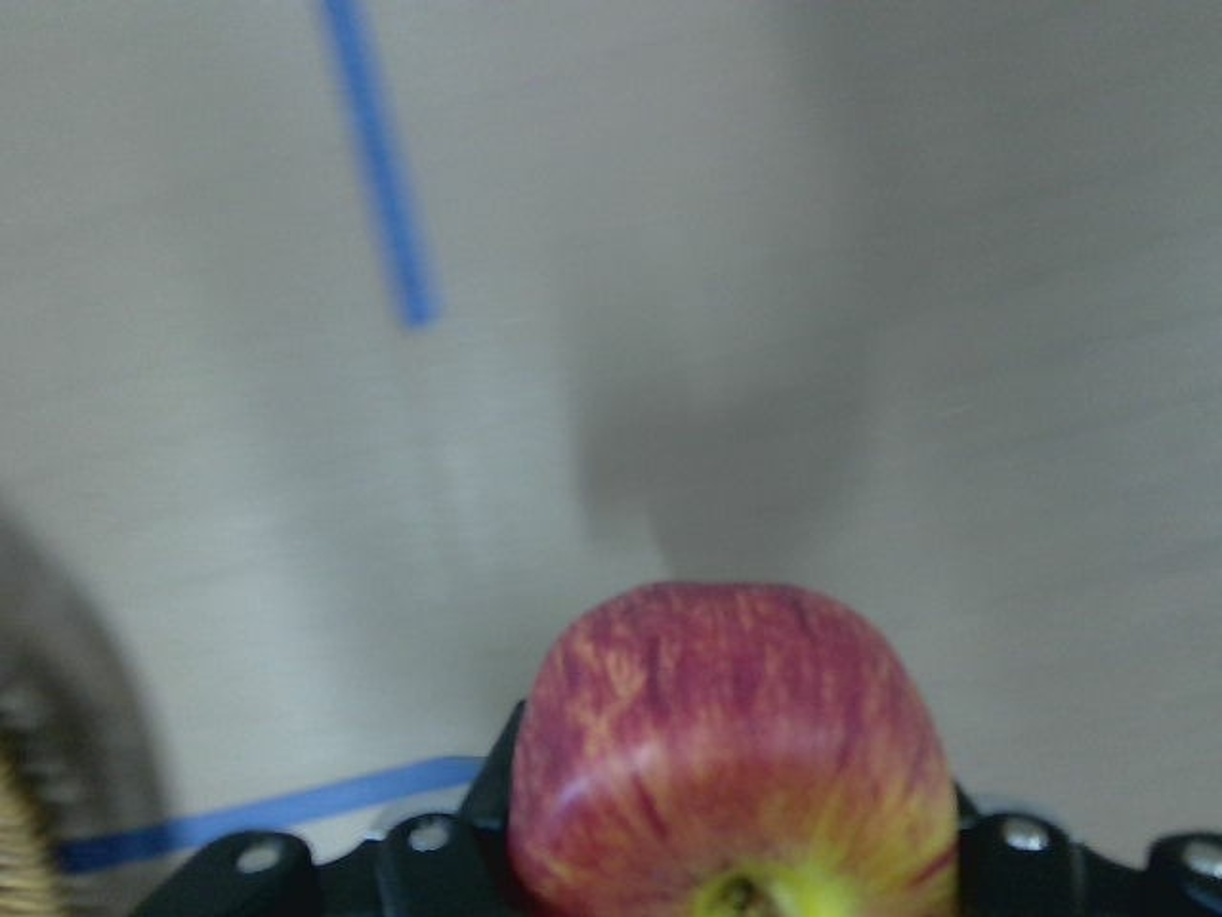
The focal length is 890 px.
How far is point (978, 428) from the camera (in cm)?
23.0
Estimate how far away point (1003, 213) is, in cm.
21.9
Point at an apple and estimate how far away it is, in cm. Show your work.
Location: (728, 753)
Edge pixels: (516, 749), (942, 749)
Apparent span = 942 - 516 = 426 px
Actual span ≈ 5.4 cm
Depth = focal length * actual span / apparent span = 890 * 5.4 / 426 = 11.3 cm
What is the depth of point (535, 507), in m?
0.238
